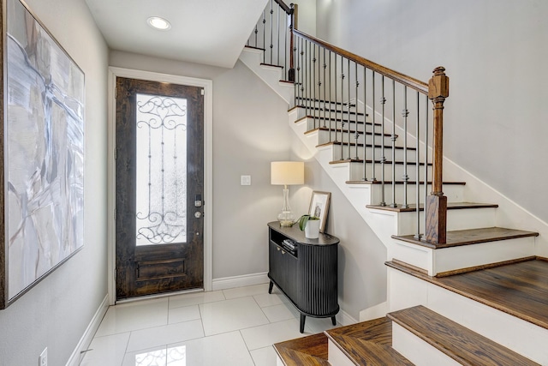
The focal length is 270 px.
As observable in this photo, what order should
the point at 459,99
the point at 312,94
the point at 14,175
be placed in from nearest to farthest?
1. the point at 14,175
2. the point at 459,99
3. the point at 312,94

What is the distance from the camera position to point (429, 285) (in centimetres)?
147

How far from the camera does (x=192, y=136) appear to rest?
295 centimetres

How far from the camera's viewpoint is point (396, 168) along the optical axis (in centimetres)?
234

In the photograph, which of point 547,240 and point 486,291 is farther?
point 547,240

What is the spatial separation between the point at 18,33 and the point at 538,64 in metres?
3.02

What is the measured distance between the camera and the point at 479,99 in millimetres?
2242

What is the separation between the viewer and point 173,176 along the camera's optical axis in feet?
9.43

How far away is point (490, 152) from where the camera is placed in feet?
7.15

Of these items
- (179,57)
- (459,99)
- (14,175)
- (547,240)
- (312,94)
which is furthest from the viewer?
(312,94)

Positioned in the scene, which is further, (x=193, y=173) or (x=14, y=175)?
(x=193, y=173)

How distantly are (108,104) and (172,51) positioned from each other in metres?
0.83

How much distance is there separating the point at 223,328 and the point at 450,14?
11.5 ft

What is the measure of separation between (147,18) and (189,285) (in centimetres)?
261

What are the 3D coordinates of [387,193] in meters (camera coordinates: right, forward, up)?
(0.85, 2.00, -0.08)

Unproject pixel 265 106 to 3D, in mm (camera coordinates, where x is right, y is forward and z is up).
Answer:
(-100, 3254, 932)

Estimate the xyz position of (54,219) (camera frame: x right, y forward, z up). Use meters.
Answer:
(-1.18, 1.42, -0.19)

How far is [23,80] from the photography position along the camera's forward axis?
113 centimetres

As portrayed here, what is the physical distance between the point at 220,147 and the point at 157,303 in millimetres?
1774

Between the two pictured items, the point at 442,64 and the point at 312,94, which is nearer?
the point at 442,64

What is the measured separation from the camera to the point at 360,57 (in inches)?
80.4

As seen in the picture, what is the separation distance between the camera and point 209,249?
118 inches

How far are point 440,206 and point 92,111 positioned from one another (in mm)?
2617
